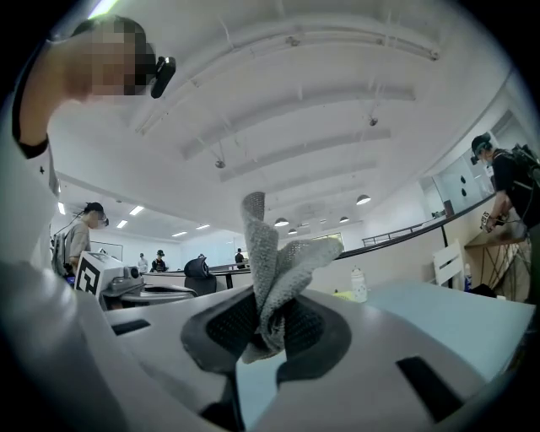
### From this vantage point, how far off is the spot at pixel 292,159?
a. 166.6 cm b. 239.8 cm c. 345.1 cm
c. 345.1 cm

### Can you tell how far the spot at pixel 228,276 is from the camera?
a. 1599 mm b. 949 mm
b. 949 mm

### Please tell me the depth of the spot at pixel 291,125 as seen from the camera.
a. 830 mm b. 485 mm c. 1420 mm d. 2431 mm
d. 2431 mm

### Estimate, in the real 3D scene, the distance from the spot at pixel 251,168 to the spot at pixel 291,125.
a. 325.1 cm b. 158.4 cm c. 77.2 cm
b. 158.4 cm

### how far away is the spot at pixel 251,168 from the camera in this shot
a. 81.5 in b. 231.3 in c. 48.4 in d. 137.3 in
d. 137.3 in

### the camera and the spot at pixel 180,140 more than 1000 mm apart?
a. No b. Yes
b. Yes

